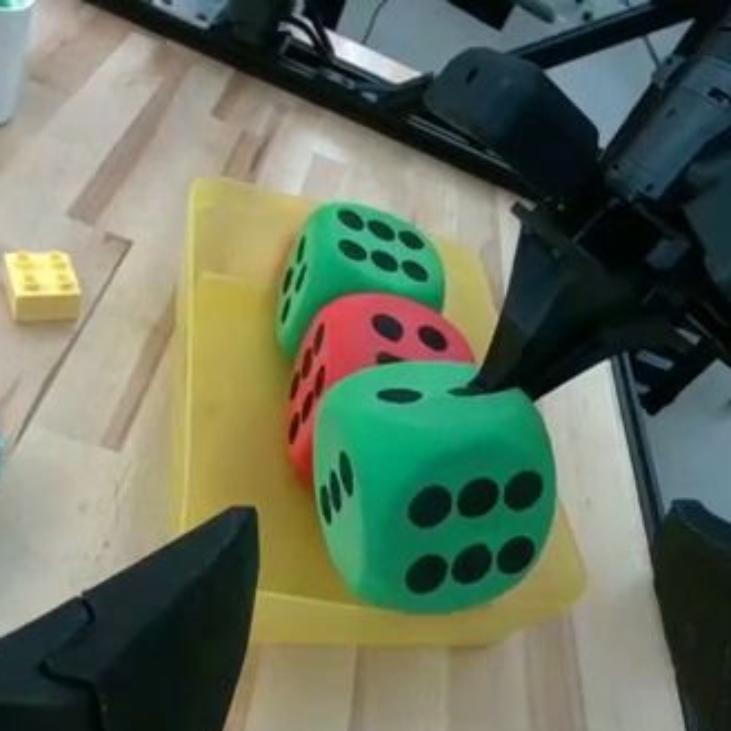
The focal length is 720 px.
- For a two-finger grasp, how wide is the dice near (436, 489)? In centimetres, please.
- 9.8 centimetres
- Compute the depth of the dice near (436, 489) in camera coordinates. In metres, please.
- 0.268 metres
